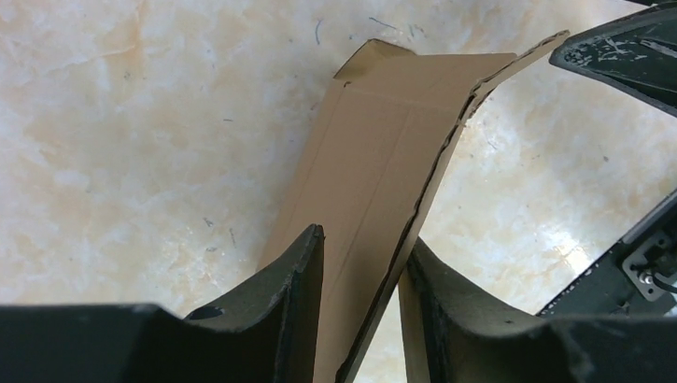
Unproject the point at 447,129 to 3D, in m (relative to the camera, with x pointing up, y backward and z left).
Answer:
(0.018, -0.118, -0.032)

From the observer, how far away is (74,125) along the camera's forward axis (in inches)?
12.99

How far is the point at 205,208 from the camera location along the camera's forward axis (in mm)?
358

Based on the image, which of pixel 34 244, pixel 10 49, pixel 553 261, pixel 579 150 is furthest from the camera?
pixel 553 261

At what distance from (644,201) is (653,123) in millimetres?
82

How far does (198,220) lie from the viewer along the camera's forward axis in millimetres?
360

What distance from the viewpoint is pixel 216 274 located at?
0.374 metres

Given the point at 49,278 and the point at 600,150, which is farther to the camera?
the point at 600,150

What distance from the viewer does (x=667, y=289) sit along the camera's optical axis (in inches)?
16.17

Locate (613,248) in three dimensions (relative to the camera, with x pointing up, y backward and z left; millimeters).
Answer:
(-62, -414, -295)

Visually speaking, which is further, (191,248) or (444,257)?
(444,257)

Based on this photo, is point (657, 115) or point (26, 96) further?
point (657, 115)

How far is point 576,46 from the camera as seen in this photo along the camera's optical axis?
17.5cm

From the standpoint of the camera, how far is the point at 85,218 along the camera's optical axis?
0.349 m

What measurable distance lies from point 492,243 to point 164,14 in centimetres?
35.6

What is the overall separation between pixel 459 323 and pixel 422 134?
0.254 feet

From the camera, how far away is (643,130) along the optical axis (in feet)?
1.265

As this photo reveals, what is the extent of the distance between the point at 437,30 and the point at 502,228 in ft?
0.656

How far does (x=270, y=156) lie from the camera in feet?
1.157

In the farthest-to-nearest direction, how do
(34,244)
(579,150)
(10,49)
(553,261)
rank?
(553,261), (579,150), (34,244), (10,49)

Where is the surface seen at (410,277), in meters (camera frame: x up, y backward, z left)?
(-0.023, -0.109, -0.020)

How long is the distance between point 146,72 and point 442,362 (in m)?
0.335

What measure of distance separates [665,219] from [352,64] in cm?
36.9
